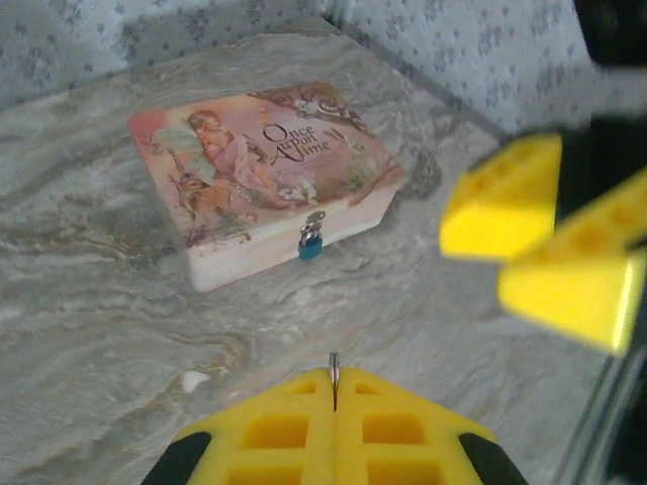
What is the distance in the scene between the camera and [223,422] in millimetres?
67

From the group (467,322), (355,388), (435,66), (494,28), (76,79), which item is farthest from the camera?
(435,66)

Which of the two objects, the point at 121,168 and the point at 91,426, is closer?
the point at 91,426

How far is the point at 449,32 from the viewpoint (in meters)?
0.687

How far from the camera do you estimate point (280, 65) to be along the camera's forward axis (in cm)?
64.7

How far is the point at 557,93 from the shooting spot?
2.031 ft

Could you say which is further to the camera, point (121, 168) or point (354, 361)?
point (121, 168)

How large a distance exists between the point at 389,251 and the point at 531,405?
0.720 feet

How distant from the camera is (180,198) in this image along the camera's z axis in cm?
34.8

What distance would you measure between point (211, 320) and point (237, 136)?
187 mm

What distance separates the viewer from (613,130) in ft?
0.514

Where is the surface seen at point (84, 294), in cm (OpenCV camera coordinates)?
(-22.9, 4.8, 36.9)

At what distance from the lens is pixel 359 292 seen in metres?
0.435

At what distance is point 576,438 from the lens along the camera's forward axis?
15.45 inches

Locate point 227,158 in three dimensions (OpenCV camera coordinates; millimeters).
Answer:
(-99, -84, 389)

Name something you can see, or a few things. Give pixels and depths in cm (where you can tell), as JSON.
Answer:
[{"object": "box", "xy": [252, 162], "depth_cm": 39.5}, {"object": "key", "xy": [335, 366]}]

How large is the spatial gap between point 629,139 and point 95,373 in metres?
0.393

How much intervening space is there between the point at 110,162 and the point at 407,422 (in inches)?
19.37
